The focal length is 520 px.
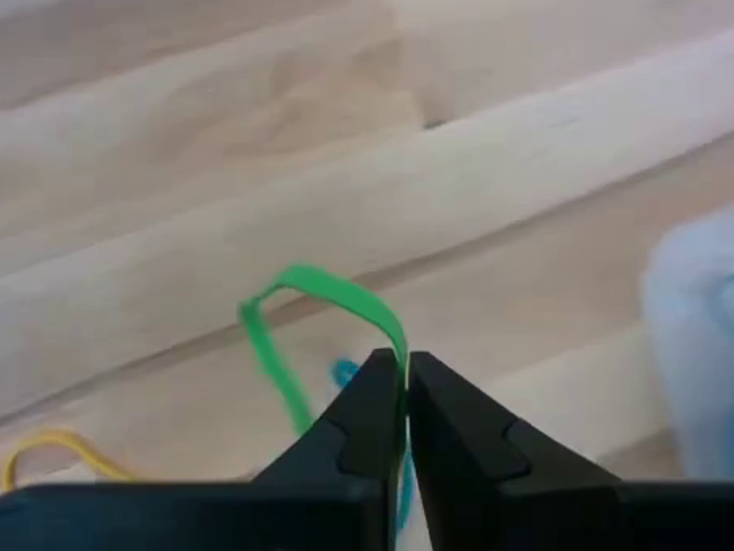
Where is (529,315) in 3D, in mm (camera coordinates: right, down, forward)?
(57, 14, 183)

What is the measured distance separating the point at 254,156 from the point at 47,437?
111 millimetres

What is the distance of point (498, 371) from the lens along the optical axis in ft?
0.604

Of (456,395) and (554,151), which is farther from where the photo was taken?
(554,151)

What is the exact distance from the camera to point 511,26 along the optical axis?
0.552 ft

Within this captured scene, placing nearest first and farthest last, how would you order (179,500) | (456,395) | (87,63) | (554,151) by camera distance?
(179,500) → (456,395) → (87,63) → (554,151)

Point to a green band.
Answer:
(318, 317)

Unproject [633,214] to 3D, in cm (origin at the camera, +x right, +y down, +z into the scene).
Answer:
(9.4, -2.1, 18.4)

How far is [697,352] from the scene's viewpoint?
7.68 inches

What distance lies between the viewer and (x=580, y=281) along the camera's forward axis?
0.605ft

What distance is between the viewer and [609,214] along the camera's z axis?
0.600 feet

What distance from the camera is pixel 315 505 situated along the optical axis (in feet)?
0.113

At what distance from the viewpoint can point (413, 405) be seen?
9.0 centimetres

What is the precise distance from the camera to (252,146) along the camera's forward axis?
16.0cm

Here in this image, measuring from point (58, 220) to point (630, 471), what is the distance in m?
0.218

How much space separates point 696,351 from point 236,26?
19.6 cm

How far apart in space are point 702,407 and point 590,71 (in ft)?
0.433

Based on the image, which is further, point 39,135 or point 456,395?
point 39,135
